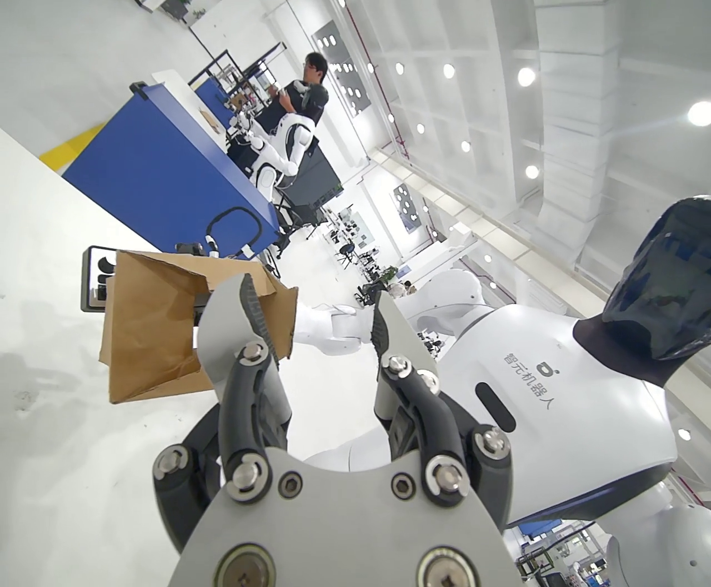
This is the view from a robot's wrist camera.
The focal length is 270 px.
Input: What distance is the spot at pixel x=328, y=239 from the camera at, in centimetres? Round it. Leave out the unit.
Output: 660
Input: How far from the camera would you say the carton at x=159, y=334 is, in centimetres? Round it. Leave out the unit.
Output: 15
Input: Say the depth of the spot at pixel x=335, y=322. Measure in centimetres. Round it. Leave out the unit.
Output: 67
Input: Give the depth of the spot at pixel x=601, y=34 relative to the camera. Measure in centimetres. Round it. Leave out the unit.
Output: 225
